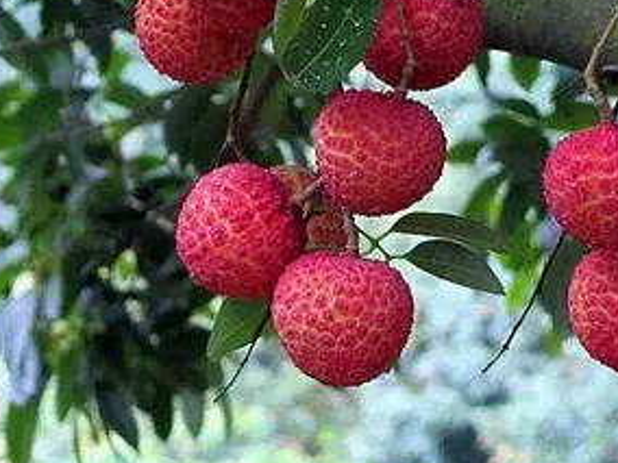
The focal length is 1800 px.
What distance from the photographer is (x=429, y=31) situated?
53 cm

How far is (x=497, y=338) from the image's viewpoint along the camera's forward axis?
14.4 ft

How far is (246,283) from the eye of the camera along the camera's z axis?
21.7 inches

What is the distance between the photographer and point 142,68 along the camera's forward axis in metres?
3.96

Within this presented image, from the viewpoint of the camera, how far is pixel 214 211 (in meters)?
0.54

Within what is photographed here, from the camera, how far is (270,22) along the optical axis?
23.2 inches

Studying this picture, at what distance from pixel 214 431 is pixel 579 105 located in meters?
3.02

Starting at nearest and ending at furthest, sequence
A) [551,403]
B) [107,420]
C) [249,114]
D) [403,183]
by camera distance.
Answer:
[403,183]
[249,114]
[107,420]
[551,403]

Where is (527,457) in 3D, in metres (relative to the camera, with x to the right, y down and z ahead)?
(0.52, 0.54, 4.36)

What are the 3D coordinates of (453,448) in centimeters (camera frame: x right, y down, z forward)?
(36, 54, 453)

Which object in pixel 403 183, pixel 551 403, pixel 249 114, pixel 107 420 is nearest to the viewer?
pixel 403 183

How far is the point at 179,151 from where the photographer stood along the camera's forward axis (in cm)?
136

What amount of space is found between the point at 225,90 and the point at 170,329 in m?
0.20

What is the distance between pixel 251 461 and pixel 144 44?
11.7ft

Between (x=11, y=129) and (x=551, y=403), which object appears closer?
(x=11, y=129)

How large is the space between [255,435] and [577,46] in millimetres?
3609

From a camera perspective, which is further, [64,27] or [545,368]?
[545,368]

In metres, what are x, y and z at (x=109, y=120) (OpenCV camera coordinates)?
(-0.18, -0.10, 1.60)

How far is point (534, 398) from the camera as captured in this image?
424cm

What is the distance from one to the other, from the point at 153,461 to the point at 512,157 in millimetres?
2760

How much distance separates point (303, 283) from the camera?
528 mm

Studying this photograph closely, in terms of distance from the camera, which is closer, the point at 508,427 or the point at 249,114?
the point at 249,114
